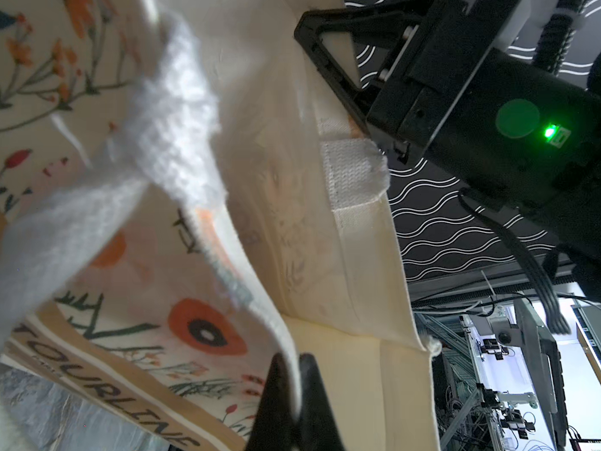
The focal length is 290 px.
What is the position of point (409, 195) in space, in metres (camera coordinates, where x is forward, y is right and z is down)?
(0.439, 0.166, -0.044)

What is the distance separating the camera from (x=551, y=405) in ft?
1.52

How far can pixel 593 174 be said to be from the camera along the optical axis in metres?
0.11

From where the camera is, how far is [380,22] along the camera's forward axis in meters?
0.14

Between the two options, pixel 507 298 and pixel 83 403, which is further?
pixel 507 298

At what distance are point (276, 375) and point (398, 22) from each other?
156 millimetres

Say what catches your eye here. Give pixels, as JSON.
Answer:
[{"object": "cream tote", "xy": [294, 144]}]

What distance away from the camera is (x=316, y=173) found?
18.2cm

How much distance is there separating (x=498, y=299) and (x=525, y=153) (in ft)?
1.64

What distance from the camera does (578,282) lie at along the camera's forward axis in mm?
137

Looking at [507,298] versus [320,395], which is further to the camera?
[507,298]

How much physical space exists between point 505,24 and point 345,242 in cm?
12.6

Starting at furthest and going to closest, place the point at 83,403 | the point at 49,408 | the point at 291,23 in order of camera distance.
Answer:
1. the point at 83,403
2. the point at 49,408
3. the point at 291,23

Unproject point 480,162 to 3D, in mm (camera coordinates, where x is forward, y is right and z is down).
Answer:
(129, 81, -27)

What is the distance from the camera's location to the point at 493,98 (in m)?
0.12

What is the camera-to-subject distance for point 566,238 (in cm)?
12.8

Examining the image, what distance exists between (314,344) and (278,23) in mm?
210

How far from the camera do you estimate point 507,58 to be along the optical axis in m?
0.12
